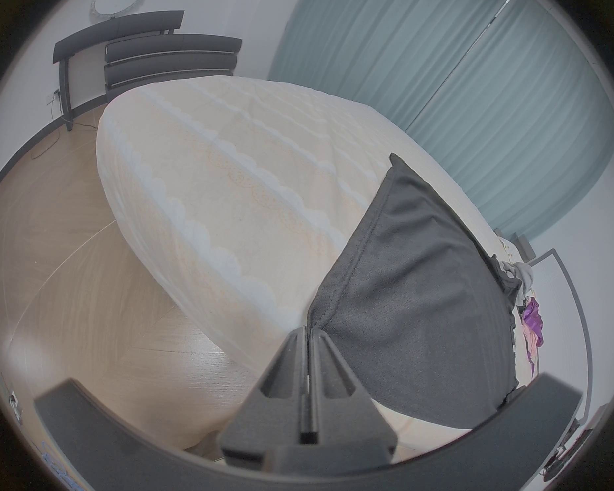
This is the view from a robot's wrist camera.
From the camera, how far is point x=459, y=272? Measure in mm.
197
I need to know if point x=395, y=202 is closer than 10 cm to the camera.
no
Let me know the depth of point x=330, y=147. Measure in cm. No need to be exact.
23
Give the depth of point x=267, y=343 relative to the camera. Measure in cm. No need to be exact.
10
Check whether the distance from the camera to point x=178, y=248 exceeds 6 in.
no
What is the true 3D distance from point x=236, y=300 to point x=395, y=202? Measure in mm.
215
